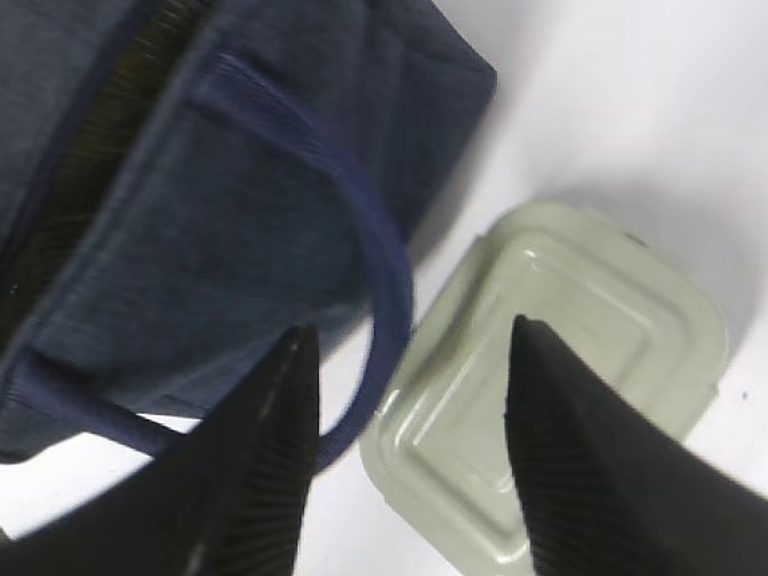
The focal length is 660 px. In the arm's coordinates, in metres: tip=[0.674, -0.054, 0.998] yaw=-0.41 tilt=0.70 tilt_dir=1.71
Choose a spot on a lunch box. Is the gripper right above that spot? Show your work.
Lunch box: pixel (575, 295)
Where the gripper would land: (583, 343)
Offset right in the image: about 0.006 m
Offset up in the image: about 0.020 m
Image right, in the arm's axes = (cos(yaw), sin(yaw)) = (cos(-0.41), sin(-0.41)) = (0.917, -0.399)
Image up, in the arm's axes = (-sin(yaw), cos(yaw)) = (0.399, 0.917)
Move = offset right * image right + offset up * image up = 0.006 * (0.917, -0.399) + 0.020 * (0.399, 0.917) = (0.013, 0.016) m
Goal = tip + move = (0.674, -0.054) + (0.013, 0.016) = (0.687, -0.038) m
Length of the move = sqrt(0.013^2 + 0.016^2) = 0.021 m
Lined up (within 0.02 m)? 0.021 >= 0.02, so no
